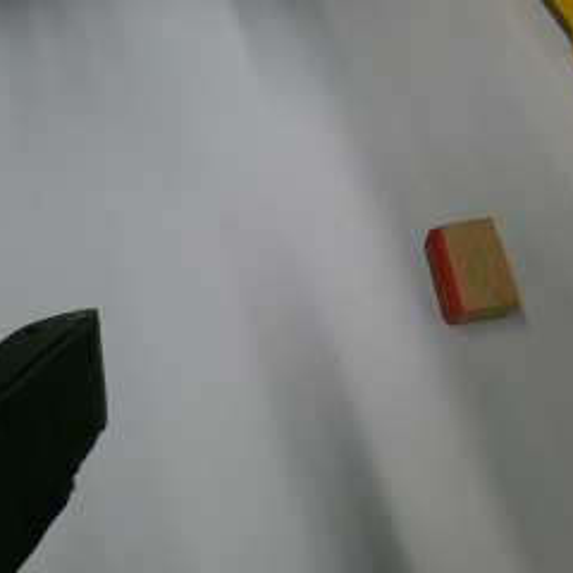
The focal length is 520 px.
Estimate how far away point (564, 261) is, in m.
0.206
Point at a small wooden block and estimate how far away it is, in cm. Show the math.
Position in the image: (476, 290)
Endpoints: (459, 222), (483, 319)
Apparent size = sqrt((483 - 459)**2 + (319 - 222)**2) = 100 px
True size ~ 3.8 cm
Distance = focal length * true size / apparent size = 520 * 3.8 / 100 = 19.8 cm
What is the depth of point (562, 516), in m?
0.173
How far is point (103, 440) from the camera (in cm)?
18.8
